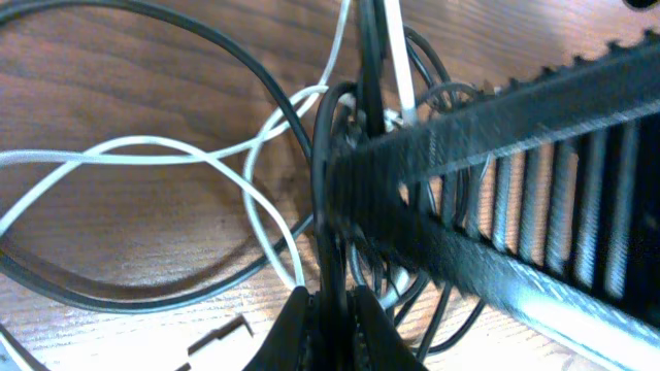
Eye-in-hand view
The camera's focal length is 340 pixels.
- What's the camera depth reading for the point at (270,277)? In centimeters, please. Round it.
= 16
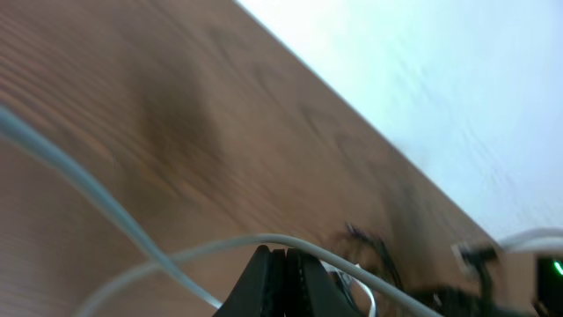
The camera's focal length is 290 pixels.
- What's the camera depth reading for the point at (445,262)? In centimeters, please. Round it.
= 68
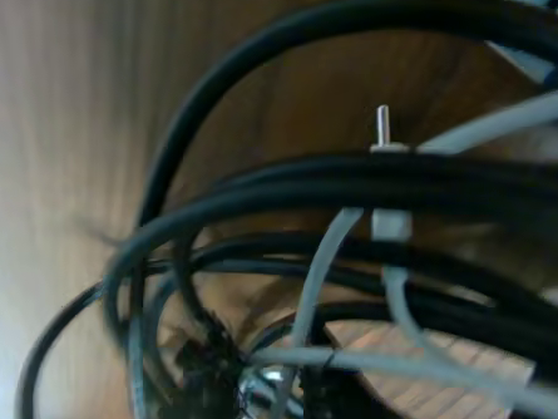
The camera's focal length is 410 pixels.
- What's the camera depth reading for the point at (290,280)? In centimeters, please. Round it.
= 12
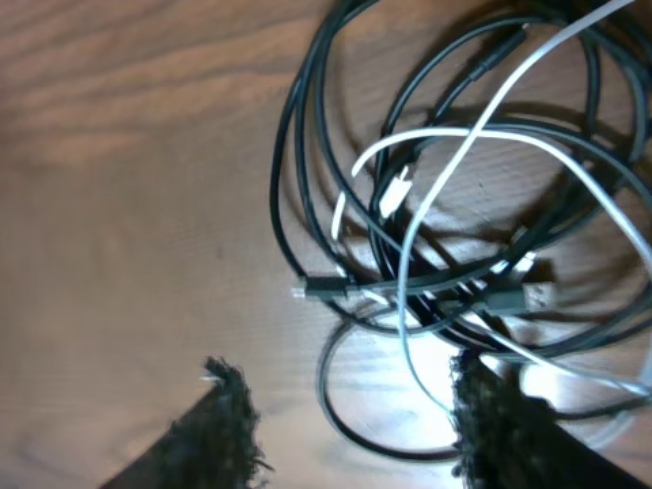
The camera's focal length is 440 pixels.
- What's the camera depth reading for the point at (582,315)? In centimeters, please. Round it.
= 20
